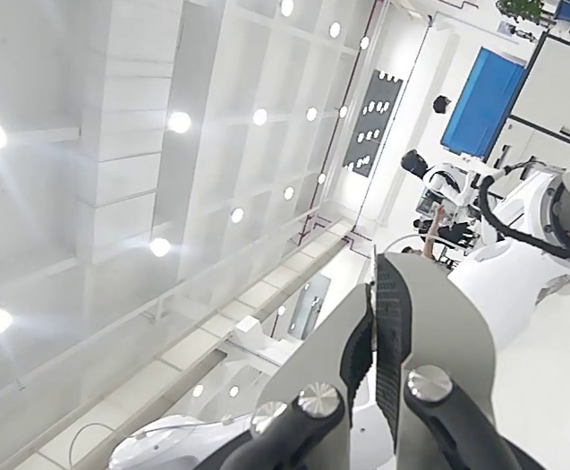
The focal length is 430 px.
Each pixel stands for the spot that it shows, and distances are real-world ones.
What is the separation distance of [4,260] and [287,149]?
13.793 ft

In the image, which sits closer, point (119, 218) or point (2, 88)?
point (2, 88)

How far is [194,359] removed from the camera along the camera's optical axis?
21.908 feet

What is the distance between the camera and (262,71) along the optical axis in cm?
607.8

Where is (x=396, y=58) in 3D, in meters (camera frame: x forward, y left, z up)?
(7.334, -1.946, 2.966)

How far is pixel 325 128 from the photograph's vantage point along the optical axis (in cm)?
769.5

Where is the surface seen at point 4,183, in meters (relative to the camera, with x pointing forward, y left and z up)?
(4.213, 2.437, 0.451)

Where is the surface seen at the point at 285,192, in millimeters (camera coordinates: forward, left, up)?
(7614, -101, 738)

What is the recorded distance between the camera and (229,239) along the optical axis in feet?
22.692

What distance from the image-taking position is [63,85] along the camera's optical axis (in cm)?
428.1

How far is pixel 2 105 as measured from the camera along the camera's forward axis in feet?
12.796

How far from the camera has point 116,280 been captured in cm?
555.5

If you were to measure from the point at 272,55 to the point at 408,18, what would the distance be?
8.978 ft

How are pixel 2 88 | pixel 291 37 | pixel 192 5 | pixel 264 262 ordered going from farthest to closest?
pixel 264 262
pixel 291 37
pixel 192 5
pixel 2 88

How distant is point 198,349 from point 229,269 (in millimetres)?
1340

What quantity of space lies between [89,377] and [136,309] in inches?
40.65

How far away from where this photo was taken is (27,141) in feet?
13.667

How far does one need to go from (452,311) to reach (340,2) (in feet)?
25.440

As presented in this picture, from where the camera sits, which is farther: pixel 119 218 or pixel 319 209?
pixel 319 209

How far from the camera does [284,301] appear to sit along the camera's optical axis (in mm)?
7687

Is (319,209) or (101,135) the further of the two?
(319,209)

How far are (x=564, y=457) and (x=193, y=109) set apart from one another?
496.0cm

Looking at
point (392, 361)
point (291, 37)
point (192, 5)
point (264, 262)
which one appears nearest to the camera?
point (392, 361)
